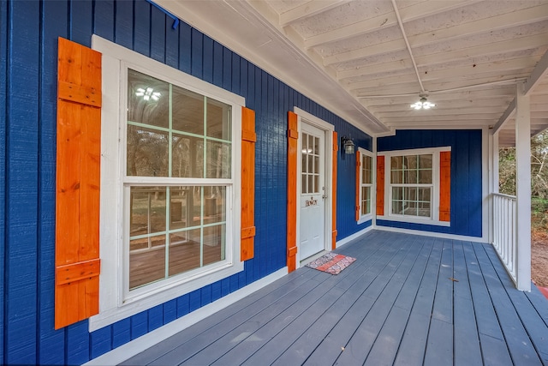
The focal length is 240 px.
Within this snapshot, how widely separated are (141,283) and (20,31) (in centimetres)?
157

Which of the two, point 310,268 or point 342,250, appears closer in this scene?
point 310,268

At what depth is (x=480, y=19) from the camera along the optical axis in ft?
6.59

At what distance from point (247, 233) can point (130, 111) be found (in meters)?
1.43

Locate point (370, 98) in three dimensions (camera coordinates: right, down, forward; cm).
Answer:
(153, -135, 379)

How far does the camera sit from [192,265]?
6.53 ft

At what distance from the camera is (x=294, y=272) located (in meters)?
3.03

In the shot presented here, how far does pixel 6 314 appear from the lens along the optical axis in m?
1.16

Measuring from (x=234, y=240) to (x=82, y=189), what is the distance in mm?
1254

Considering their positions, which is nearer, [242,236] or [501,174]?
[242,236]

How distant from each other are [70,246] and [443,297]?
10.4 feet

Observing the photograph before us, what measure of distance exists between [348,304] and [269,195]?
134 cm

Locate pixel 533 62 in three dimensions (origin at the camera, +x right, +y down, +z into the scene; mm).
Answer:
(2656, -1234, 2438)

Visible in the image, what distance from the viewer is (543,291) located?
263 centimetres

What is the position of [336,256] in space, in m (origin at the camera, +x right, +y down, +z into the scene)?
(0.96, 1.12, 3.63)

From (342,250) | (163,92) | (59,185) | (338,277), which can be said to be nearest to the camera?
(59,185)

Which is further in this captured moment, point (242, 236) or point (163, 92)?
point (242, 236)

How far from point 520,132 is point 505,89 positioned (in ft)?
2.77

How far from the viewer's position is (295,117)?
10.0 ft

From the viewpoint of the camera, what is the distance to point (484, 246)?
4383 mm

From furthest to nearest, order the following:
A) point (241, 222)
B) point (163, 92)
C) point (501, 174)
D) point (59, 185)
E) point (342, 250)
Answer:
1. point (501, 174)
2. point (342, 250)
3. point (241, 222)
4. point (163, 92)
5. point (59, 185)

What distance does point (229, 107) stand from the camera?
2238 millimetres

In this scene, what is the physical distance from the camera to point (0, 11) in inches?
45.0
